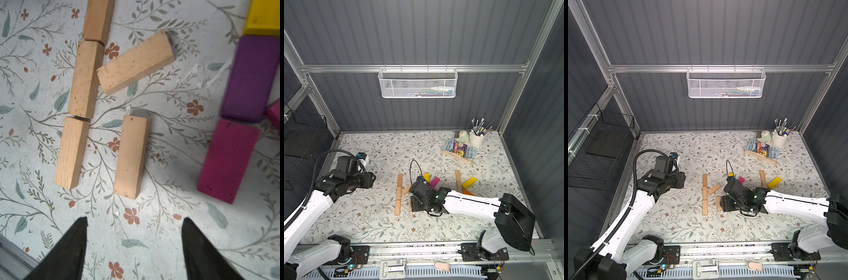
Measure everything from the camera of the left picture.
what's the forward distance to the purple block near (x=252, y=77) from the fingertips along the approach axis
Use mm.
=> 65 millimetres
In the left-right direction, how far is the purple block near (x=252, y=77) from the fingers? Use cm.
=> right: 8.9 centimetres
